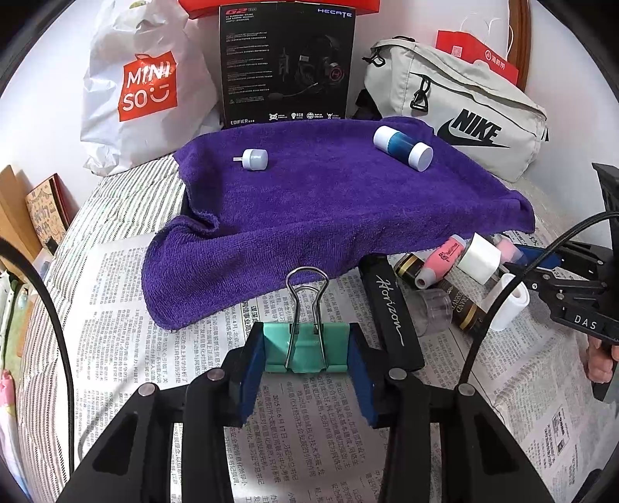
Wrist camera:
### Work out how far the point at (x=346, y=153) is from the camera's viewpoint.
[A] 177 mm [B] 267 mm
B

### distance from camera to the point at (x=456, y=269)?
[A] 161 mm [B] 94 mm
A

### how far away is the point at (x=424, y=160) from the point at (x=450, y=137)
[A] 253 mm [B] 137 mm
B

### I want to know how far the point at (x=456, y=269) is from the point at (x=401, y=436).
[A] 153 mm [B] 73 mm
A

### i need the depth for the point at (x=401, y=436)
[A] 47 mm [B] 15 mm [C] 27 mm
A

